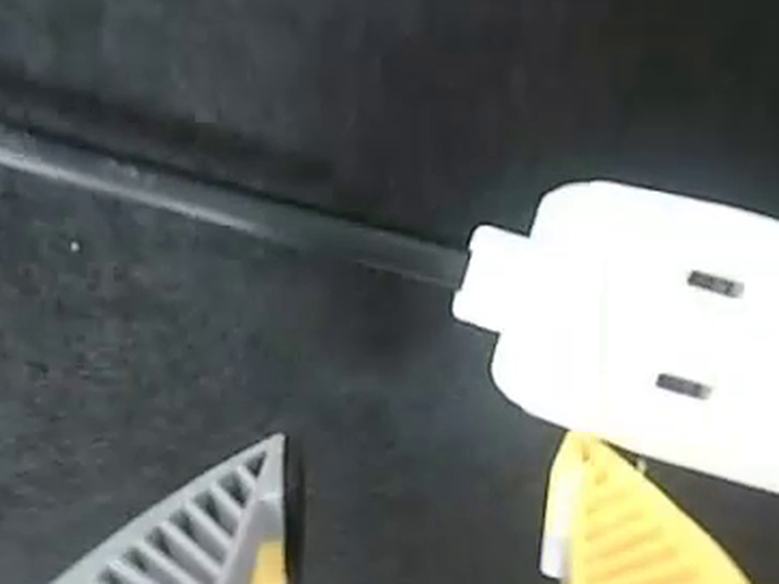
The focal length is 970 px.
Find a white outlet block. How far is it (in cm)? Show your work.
Location: (745, 348)
Edges: (675, 462), (746, 212)
Size in the image = √((746 − 675)² + (462 − 212)²) = 260 px
Real size ≈ 3.2 cm
Depth = focal length × real size ÷ size in the image = 970 × 3.2 ÷ 260 = 11.9 cm
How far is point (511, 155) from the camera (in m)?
0.123
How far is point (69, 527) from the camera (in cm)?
15.7
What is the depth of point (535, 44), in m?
0.116
